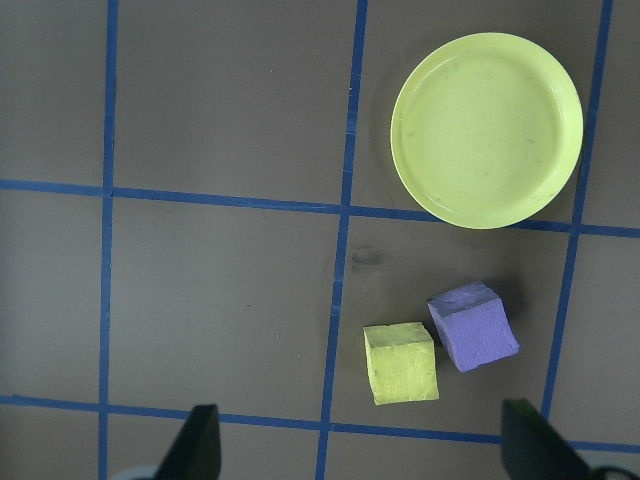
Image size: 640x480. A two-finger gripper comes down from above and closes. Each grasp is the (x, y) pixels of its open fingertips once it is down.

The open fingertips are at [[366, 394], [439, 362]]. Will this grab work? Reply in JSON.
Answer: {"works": true}

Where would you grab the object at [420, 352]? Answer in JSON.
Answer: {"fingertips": [[359, 365], [440, 356]]}

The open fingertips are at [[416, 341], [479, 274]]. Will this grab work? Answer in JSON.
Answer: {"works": false, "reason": "slips"}

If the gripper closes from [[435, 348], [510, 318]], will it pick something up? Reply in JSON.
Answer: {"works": true}

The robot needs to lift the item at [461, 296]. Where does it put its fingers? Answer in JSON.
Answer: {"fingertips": [[444, 360], [499, 288]]}

